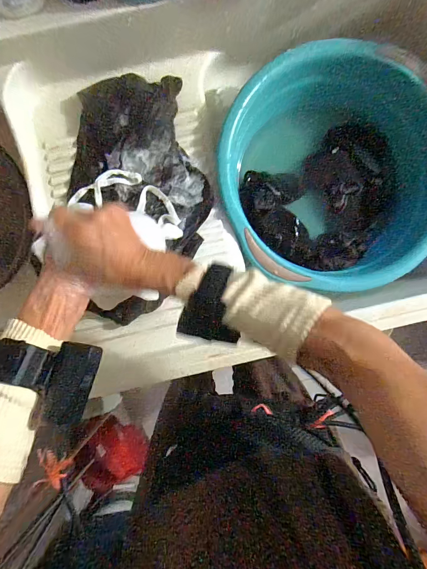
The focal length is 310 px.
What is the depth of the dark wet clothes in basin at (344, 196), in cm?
57.5
